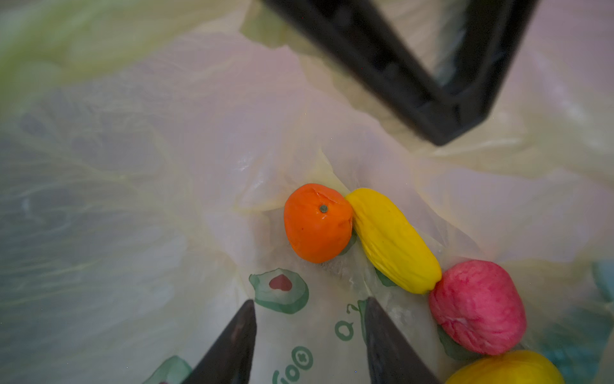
Query: will need to grip the round glossy orange fruit at (317, 222), how wide is it
Result: 2.7 inches
Query: Who is nearer to the camera, the red heart or the pink-red ball?
Result: the pink-red ball
Query: Between the long yellow fruit at (393, 239) and the round glossy orange fruit at (317, 222), how far is it?
Result: 3.1 inches
